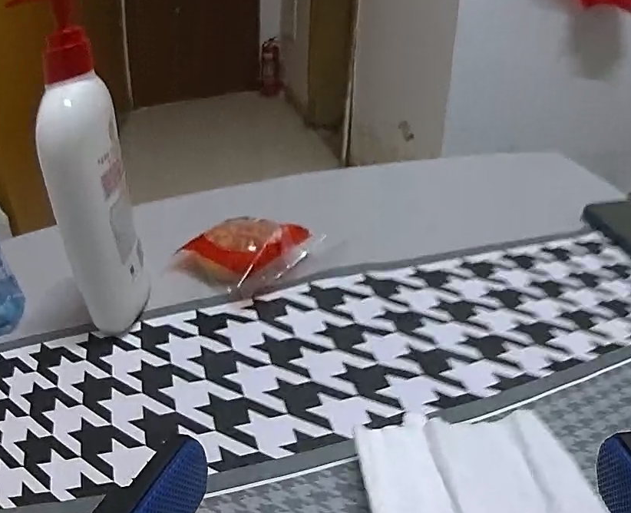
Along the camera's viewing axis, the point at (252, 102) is 3.40 m out.
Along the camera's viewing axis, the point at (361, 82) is 1.88 m out.
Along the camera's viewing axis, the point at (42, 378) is 0.24 m out.
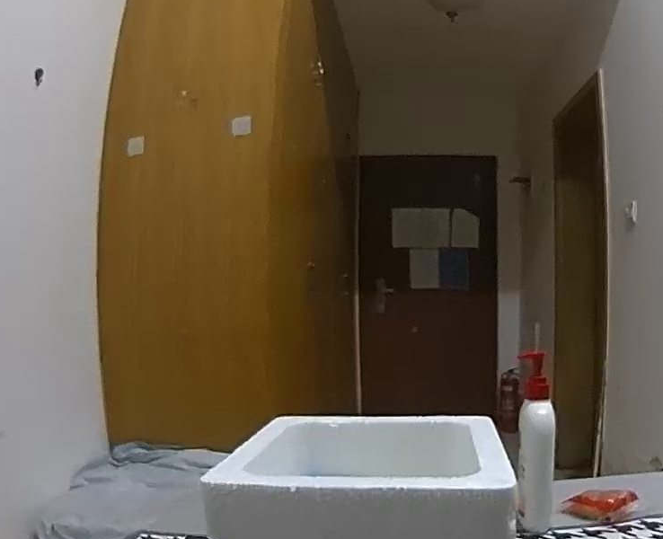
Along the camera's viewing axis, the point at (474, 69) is 3.67 m out.
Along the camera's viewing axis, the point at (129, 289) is 1.70 m out.
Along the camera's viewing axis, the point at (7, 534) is 1.09 m out.
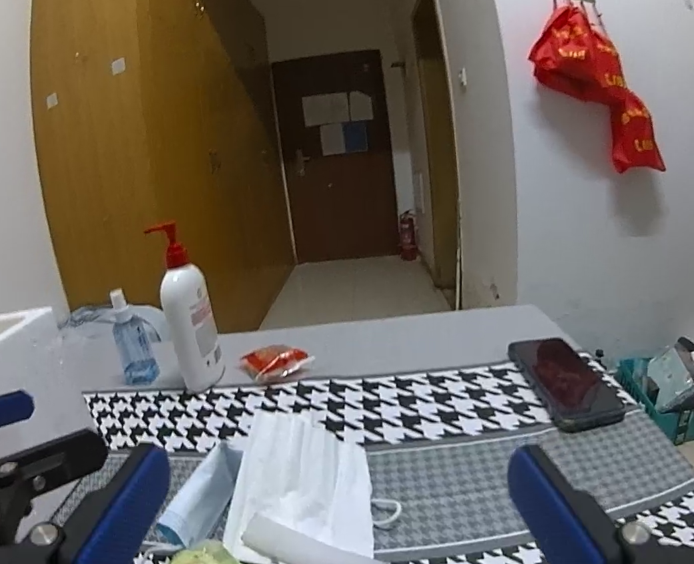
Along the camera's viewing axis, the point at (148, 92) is 1.34 m out.
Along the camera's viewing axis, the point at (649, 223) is 1.25 m out.
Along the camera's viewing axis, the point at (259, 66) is 3.14 m out.
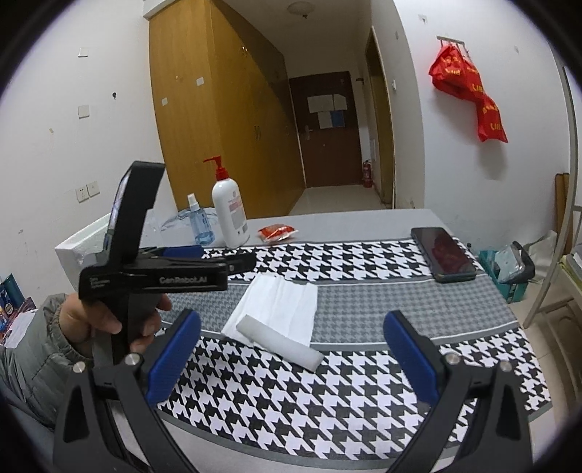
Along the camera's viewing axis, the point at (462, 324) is 0.20 m out.
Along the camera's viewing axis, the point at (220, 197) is 0.43 m out.
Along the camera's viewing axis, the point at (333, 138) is 3.45 m out.
